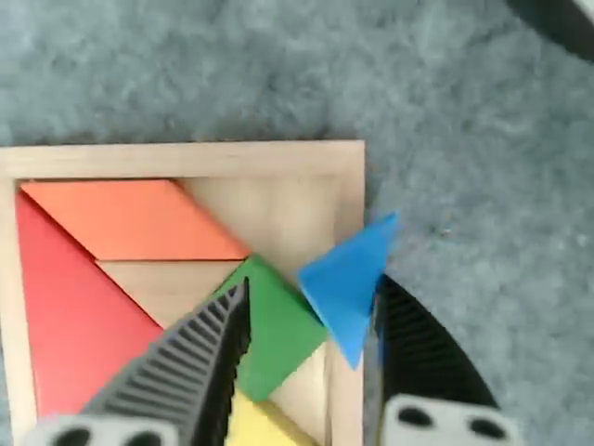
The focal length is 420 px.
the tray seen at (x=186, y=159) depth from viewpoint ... 5.2 in.
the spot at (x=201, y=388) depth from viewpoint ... 3.3 in.
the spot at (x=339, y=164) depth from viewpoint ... 5.0 in.
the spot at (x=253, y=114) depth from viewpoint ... 5.3 in.
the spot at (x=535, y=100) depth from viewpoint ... 4.9 in.
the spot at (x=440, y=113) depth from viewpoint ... 5.0 in.
